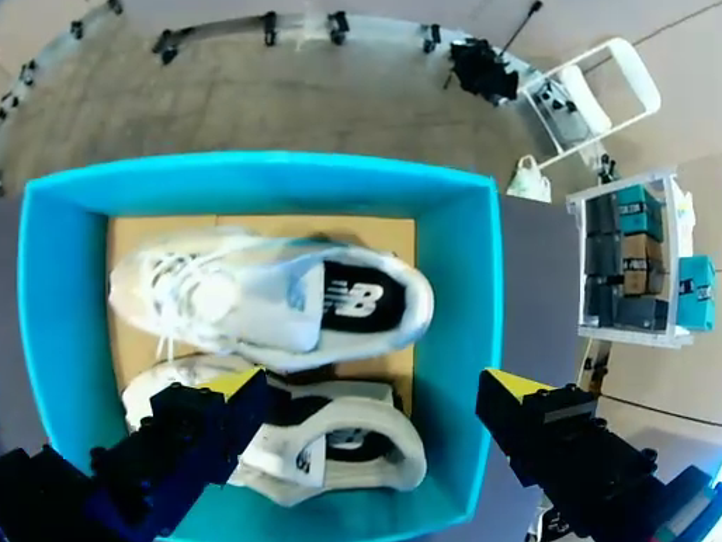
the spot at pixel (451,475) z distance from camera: 22.4 centimetres
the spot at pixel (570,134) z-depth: 147.8 centimetres
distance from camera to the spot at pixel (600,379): 137.0 centimetres
